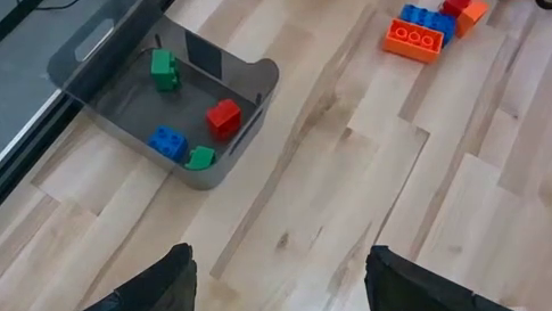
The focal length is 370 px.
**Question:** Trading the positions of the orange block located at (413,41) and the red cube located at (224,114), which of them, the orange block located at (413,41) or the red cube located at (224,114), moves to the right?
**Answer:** the red cube

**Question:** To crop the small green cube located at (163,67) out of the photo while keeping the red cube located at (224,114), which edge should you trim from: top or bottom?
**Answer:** top

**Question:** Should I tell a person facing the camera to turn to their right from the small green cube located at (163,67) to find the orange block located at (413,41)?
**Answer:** no

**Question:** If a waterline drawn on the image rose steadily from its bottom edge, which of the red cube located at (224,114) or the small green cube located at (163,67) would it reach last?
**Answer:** the small green cube

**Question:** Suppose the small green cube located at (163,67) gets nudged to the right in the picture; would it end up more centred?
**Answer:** yes

